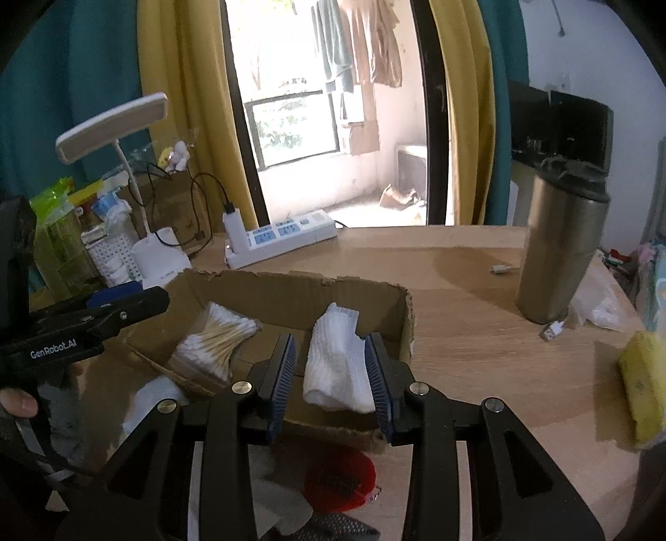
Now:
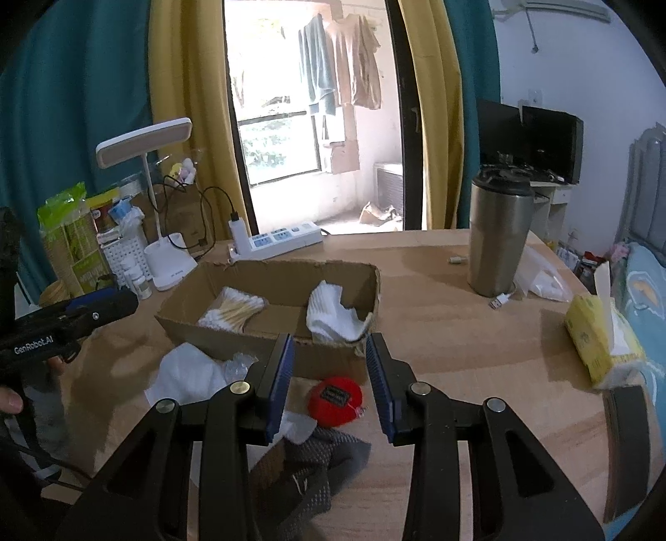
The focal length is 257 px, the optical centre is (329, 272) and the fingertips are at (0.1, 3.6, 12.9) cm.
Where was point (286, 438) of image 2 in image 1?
[274, 529]
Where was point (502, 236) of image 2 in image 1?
[567, 250]
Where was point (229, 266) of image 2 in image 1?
[214, 276]
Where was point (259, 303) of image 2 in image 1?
[250, 326]
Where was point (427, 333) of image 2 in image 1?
[467, 378]
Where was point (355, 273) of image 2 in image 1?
[378, 295]
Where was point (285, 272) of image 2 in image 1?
[284, 287]
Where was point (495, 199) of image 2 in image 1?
[564, 202]
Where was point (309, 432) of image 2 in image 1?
[303, 520]
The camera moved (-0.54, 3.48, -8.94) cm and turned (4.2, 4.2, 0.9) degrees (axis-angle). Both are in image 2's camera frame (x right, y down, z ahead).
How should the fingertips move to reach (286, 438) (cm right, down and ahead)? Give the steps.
Same point in image 1: (274, 529)
Lens distortion: too large to triangulate
Depth ≈ 16.9 cm
Right of the camera ≈ -3.3 cm
Down from the camera ≈ 13.0 cm
Offset = (right, down, depth) - fingertips = (-3.3, 13.0, 16.9) - (0.1, 3.6, 12.9) = (-3.4, 9.4, 4.0) cm
Between the fingers? no
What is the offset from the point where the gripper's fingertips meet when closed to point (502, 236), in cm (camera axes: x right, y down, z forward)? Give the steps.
Same point in image 1: (567, 250)
Lens distortion: too large to triangulate
Depth ≈ 26.0 cm
Right of the camera ≈ 21.1 cm
Down from the camera ≈ -4.4 cm
Offset = (right, down, depth) - fingertips = (21.1, -4.4, 26.0) - (0.1, 3.6, 12.9) = (21.0, -8.0, 13.1) cm
Between the fingers? no
